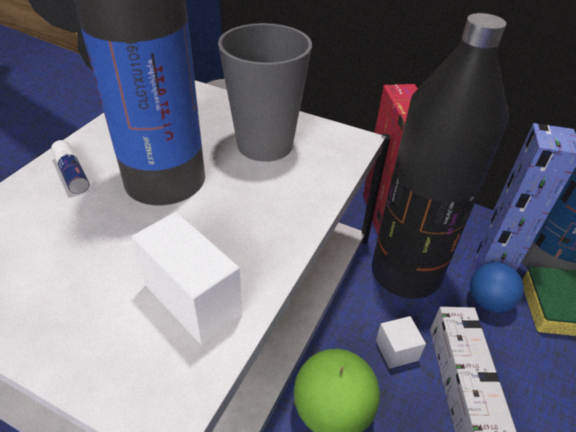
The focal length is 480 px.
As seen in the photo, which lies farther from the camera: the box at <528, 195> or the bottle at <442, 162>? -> the box
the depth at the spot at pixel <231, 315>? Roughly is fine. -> Close to 33cm.
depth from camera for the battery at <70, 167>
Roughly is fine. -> Its depth is about 43cm.
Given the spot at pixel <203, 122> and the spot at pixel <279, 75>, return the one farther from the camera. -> The spot at pixel <203, 122>.
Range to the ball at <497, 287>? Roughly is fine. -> Roughly 52cm from the viewpoint.
